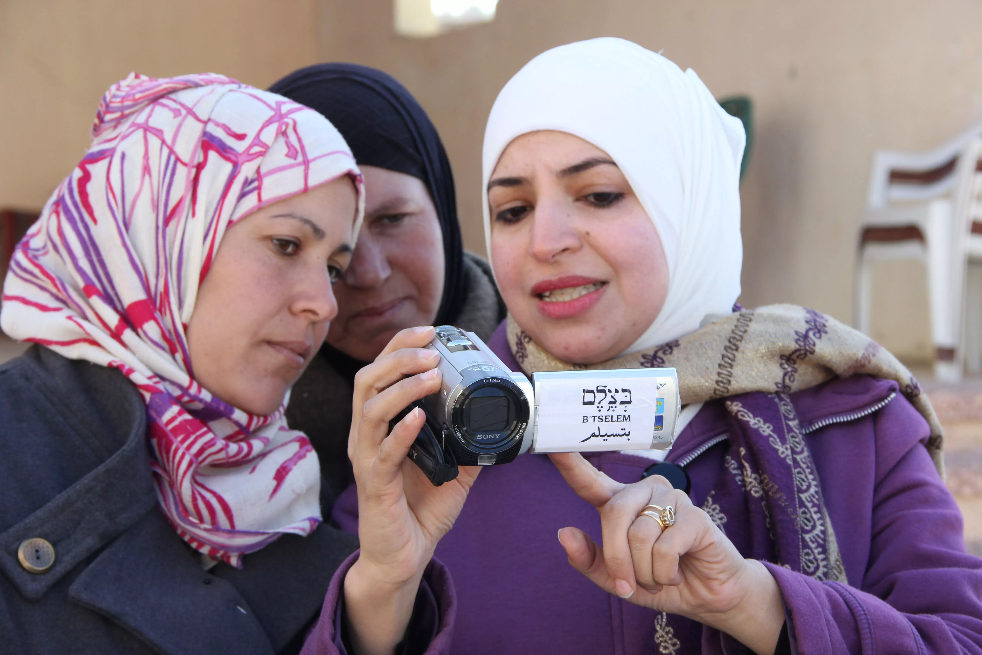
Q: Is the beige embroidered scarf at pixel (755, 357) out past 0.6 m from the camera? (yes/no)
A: Yes
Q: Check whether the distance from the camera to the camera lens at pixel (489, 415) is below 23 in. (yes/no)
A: No
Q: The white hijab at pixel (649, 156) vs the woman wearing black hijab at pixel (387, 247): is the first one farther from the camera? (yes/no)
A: No
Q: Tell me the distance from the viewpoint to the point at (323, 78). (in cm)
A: Around 141.3 cm
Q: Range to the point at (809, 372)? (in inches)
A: Around 41.7 in
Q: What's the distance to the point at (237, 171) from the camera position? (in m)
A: Around 1.108 m
